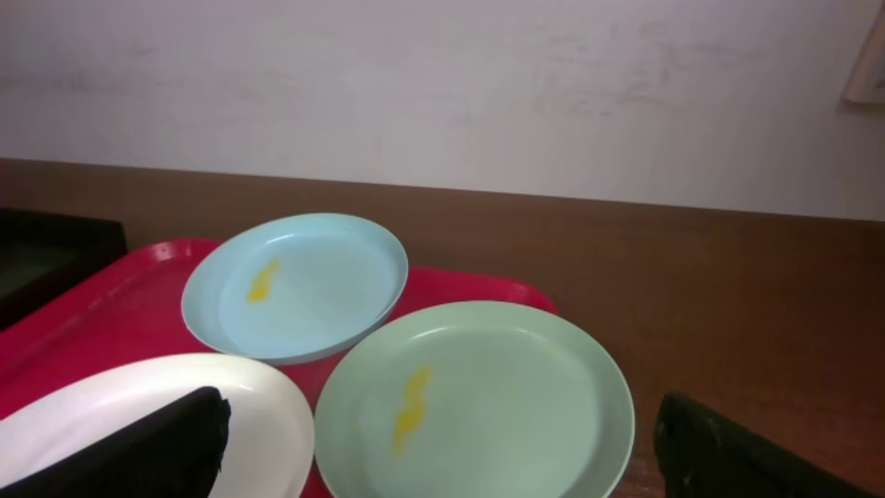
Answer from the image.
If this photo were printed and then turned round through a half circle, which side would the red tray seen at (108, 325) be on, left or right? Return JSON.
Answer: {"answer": "right"}
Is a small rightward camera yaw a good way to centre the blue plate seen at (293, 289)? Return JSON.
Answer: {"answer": "no"}
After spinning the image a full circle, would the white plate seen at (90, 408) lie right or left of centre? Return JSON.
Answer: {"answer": "left"}
